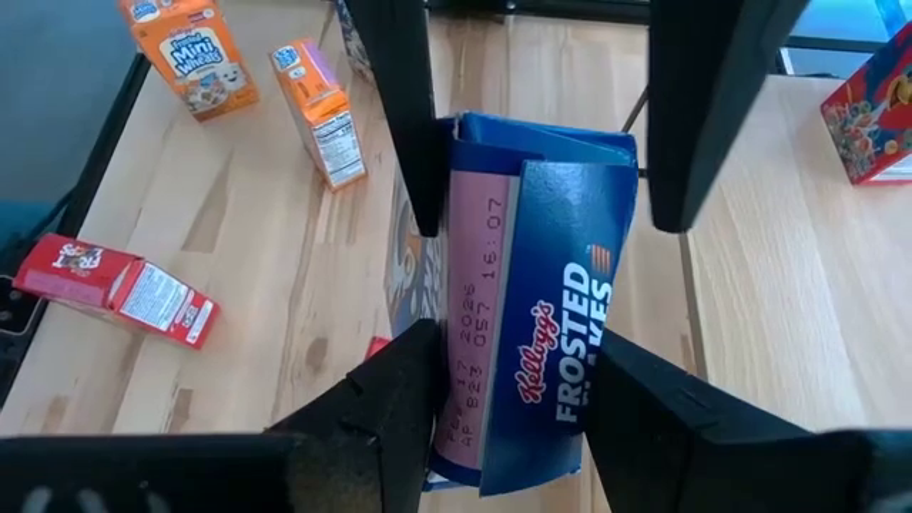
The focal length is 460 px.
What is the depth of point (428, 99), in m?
0.088
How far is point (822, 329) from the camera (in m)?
0.284
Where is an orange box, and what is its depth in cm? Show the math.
Pixel: (178, 27)
Endpoints: (155, 66), (229, 32)
Size in pixels = √((229 − 155)² + (66 − 32)²) = 81 px
Real size ≈ 7.5 cm
Distance = focal length × real size / size in pixels = 460 × 7.5 / 81 = 42.6 cm
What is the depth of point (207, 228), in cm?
45.4
